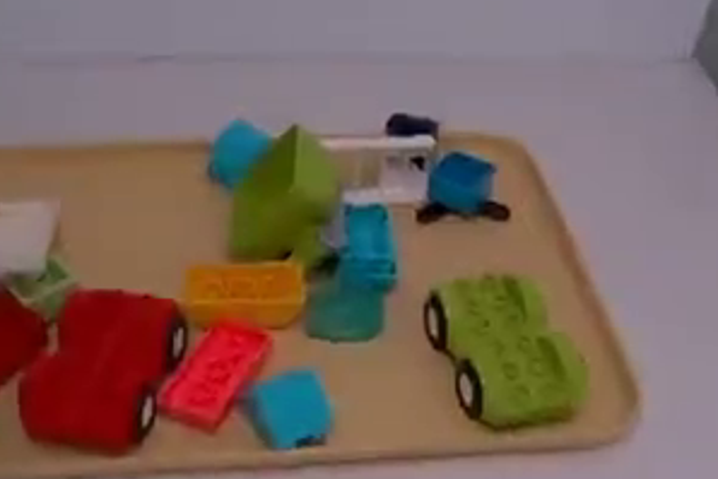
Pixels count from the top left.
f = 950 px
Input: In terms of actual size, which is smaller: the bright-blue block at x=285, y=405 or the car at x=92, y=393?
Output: the bright-blue block
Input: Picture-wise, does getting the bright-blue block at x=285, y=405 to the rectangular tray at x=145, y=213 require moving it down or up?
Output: up
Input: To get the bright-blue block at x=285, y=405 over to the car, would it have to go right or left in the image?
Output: left
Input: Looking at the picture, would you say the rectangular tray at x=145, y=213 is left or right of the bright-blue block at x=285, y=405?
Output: left
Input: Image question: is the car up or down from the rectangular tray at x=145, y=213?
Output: down
